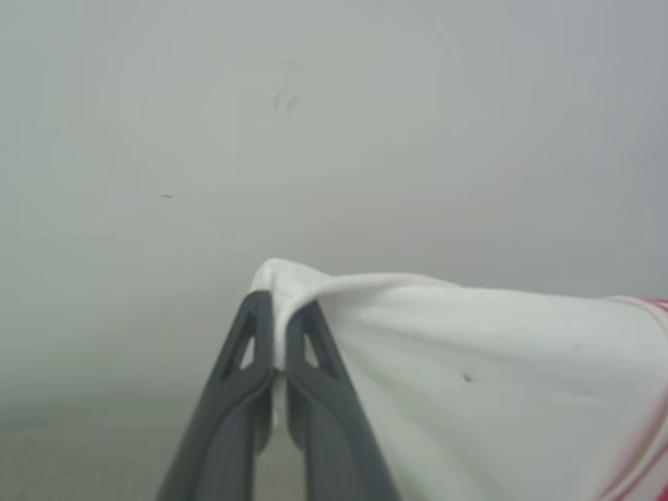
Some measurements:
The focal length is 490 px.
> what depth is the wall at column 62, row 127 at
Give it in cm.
Roughly 41.1 centimetres
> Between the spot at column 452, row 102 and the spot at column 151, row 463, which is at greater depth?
The spot at column 452, row 102
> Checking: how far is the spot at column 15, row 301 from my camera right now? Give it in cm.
Roughly 48.3 centimetres
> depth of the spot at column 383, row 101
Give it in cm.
Roughly 44.2 centimetres
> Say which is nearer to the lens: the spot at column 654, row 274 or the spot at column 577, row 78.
The spot at column 577, row 78
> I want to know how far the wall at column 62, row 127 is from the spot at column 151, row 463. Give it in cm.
Roughly 29.7 centimetres
